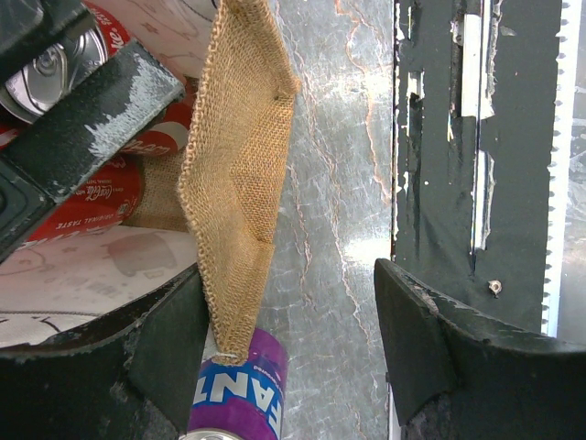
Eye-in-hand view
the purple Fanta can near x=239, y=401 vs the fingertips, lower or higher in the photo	lower
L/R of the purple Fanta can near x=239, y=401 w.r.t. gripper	left
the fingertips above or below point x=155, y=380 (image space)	above
